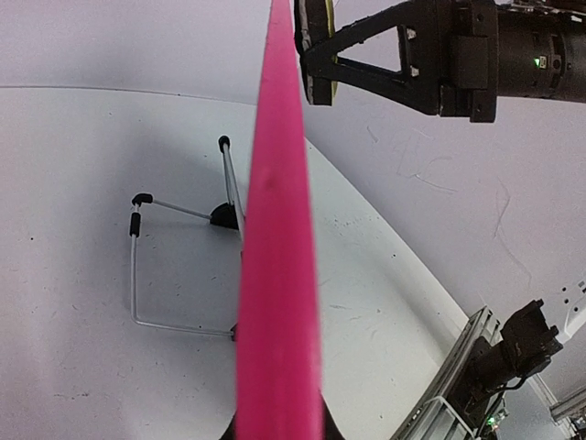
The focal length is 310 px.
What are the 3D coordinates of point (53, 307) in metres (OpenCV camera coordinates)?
(-0.201, 0.081, 0.211)

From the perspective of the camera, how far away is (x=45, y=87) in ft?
1.454

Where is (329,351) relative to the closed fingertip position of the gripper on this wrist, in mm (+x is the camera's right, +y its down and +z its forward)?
(49, 101, 231)

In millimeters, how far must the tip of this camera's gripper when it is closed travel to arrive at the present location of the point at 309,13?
172

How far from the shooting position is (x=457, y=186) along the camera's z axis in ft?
1.814

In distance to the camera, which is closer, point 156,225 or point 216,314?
point 216,314

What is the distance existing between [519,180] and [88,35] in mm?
845

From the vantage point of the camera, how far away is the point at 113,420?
17.4cm

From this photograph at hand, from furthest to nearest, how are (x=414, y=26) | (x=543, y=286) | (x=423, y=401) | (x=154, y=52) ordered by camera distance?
(x=154, y=52)
(x=543, y=286)
(x=423, y=401)
(x=414, y=26)

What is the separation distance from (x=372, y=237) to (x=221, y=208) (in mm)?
294

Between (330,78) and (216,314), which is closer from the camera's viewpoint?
(330,78)

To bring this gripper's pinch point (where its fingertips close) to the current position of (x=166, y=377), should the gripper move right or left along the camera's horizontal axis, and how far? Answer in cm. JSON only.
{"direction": "left", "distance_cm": 9.9}

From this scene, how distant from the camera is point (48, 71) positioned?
0.429m

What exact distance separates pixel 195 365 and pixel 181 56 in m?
0.604

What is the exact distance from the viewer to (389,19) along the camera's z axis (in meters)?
0.134

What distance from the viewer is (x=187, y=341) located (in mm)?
259

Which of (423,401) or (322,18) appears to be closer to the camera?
(322,18)

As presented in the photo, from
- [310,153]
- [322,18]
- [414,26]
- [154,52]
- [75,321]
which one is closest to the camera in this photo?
[414,26]

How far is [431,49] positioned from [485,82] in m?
0.032

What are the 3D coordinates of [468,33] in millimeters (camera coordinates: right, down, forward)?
(86, -85, 112)

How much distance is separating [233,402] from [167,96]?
0.579 meters

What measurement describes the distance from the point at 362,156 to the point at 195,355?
0.581 meters

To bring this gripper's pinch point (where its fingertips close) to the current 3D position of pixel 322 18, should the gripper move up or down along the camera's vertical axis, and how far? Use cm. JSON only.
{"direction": "up", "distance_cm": 16.0}

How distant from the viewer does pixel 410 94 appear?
15.2 cm

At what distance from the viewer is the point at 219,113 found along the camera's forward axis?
2.118 ft

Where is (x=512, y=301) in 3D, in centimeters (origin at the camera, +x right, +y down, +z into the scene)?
(44.3, 16.9, 48.2)

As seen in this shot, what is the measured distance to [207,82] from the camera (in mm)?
681
